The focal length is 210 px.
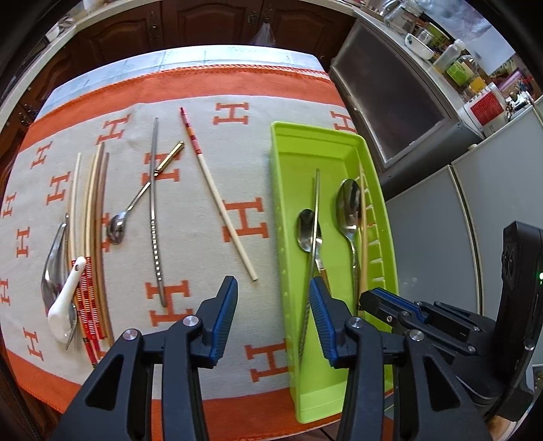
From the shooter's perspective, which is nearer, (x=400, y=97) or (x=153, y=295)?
(x=153, y=295)

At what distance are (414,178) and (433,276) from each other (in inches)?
12.11

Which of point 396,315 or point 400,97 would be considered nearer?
point 396,315

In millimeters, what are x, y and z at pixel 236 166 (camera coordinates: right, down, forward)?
(-38, -72, 226)

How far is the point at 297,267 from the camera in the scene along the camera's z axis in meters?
0.208

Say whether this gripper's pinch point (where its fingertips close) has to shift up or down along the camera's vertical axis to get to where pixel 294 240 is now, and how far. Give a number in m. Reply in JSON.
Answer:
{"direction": "up", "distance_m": 0.025}

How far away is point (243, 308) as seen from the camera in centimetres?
19.0

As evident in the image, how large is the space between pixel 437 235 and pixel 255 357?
55.3cm

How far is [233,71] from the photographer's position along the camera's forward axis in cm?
27.1

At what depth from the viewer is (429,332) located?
0.087m

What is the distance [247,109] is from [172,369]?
0.292 meters

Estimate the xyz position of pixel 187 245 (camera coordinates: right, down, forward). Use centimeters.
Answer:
(-8.2, 1.5, 19.4)

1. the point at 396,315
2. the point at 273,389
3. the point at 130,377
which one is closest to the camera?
the point at 130,377

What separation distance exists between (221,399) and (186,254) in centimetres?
15.7

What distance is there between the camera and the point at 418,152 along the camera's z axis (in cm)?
45.8

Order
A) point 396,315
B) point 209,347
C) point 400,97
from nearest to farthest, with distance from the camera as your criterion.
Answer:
point 209,347 < point 396,315 < point 400,97

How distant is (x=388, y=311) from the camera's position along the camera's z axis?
13.3 centimetres

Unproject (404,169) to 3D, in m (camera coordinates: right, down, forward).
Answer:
(0.421, -0.190, 0.538)

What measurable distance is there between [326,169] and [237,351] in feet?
0.760

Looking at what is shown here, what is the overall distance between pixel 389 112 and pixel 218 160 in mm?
604

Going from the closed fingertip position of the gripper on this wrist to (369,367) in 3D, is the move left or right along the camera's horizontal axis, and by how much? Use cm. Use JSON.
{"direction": "right", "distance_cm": 3.3}

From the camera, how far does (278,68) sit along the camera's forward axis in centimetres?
29.6

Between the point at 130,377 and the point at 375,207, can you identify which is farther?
the point at 375,207

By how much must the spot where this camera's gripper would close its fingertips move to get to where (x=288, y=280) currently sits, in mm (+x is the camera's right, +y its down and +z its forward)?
(15, 4, 30)

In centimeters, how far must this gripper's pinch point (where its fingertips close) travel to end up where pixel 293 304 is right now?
3.9

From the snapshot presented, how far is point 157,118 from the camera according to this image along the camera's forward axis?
221 millimetres

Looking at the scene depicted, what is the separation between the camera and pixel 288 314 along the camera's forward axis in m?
0.164
